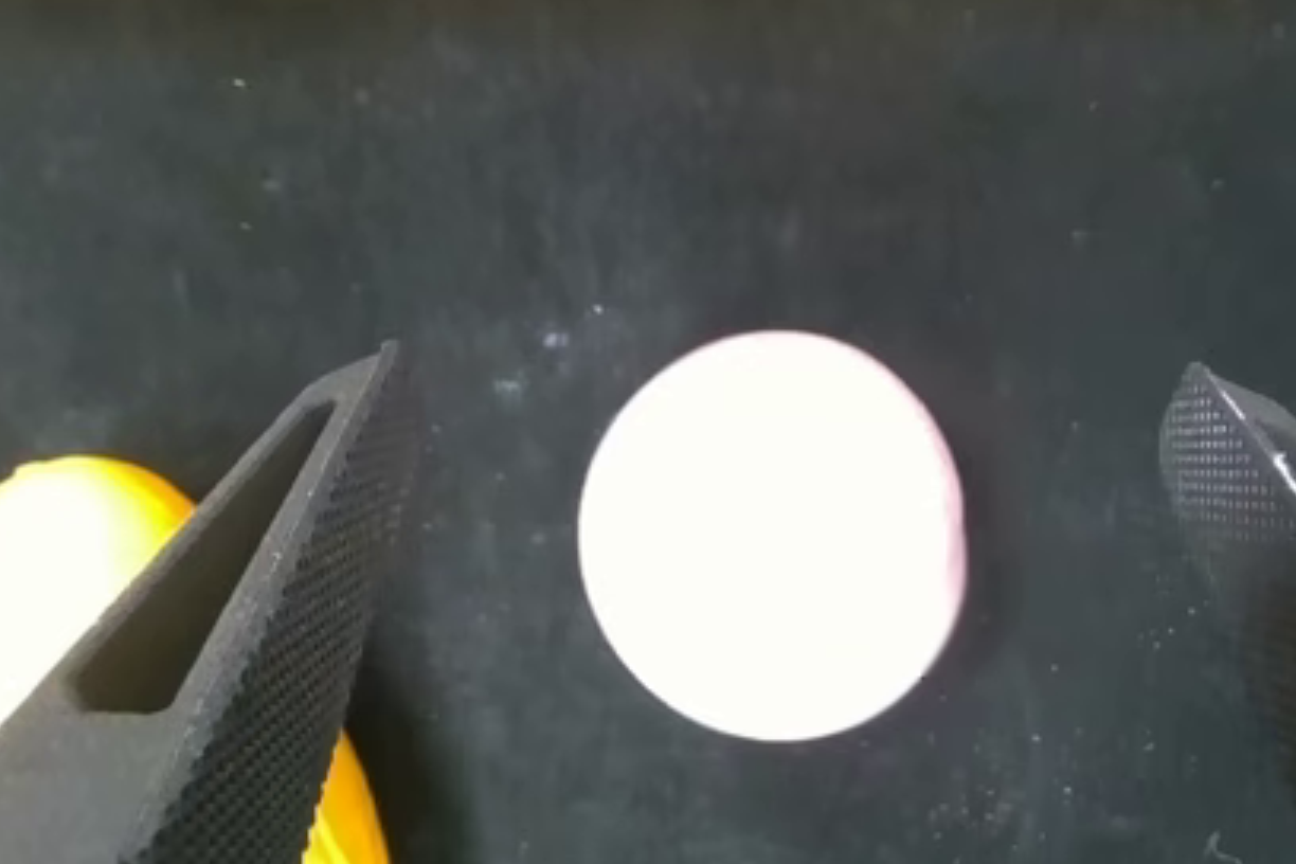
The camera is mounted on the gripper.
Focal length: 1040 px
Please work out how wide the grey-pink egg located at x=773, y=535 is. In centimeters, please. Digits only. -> 6.2
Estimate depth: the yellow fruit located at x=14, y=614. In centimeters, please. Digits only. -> 15.6
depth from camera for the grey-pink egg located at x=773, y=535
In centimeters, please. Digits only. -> 15.9
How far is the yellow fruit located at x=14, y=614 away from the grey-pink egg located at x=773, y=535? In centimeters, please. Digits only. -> 11.7
